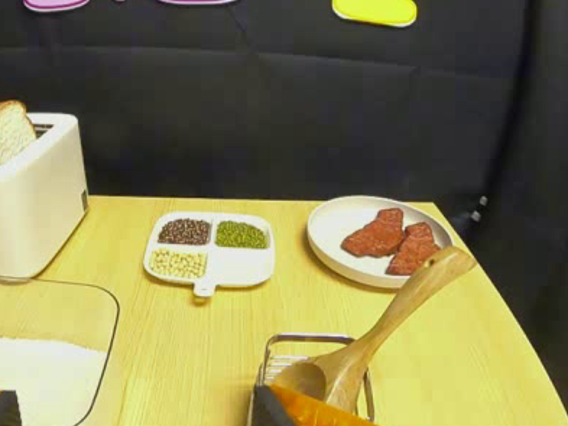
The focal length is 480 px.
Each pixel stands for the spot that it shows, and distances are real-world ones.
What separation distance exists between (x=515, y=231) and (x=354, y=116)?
1.485ft

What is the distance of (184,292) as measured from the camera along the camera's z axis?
19.85 inches

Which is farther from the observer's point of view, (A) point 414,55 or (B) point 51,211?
(A) point 414,55

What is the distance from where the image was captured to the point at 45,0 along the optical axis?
1.867 feet

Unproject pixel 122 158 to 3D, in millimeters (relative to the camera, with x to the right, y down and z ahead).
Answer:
(-268, -105, 737)

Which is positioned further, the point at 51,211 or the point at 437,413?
the point at 51,211

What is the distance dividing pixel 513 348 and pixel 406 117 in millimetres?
519

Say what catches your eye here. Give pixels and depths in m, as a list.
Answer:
- bench (161, 384): 0.378 m

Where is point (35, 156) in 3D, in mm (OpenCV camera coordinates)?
(-271, -71, 455)

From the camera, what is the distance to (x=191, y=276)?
516mm

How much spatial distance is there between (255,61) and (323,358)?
0.559 metres

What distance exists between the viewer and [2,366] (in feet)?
1.126

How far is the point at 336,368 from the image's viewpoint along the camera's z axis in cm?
29.4

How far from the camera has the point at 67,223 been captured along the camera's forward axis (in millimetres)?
555

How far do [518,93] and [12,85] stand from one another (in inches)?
37.70

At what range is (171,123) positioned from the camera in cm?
72.6

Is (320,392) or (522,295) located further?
(522,295)

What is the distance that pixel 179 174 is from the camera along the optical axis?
0.777 m
